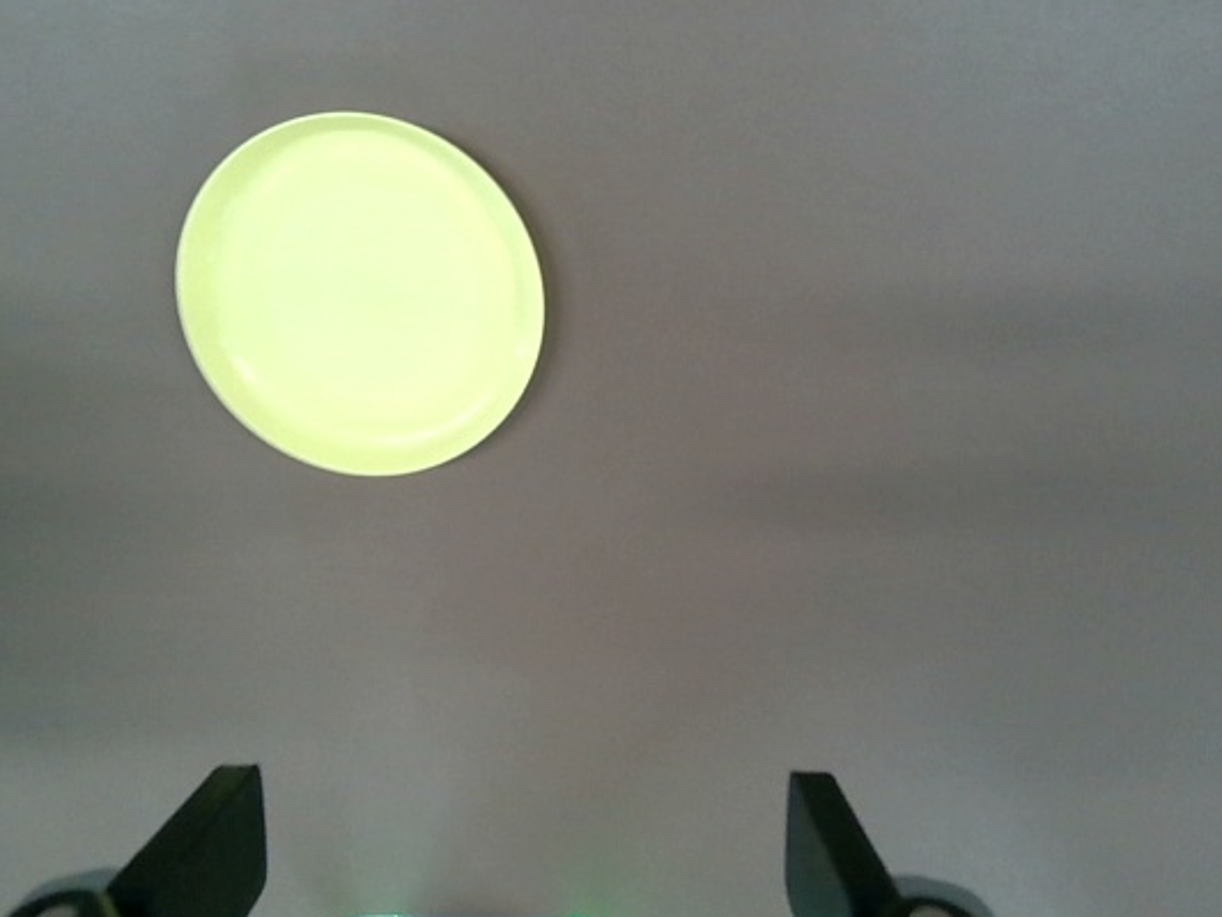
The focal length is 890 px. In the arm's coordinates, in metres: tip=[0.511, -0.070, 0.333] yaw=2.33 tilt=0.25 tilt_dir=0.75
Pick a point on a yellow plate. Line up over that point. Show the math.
Yellow plate: pixel (361, 276)
Where the gripper would land: (567, 358)
Error right in the picture ≈ -0.105 m
Error up in the picture ≈ 0.046 m
Picture right, in the arm's axes = (cos(yaw), sin(yaw)) = (cos(2.33), sin(2.33)) = (-0.688, 0.725)
Picture up, in the arm's axes = (-sin(yaw), cos(yaw)) = (-0.725, -0.688)
Move = error right × picture right + error up × picture up = -0.105 × (-0.688, 0.725) + 0.046 × (-0.725, -0.688) = (0.039, -0.108) m
Goal = tip + move = (0.511, -0.070) + (0.039, -0.108) = (0.550, -0.178) m
Length of the move = √(0.039² + (-0.108)²) = 0.115 m
Lined up before moving (within 0.02 m)? 0.115 ≥ 0.02, so no
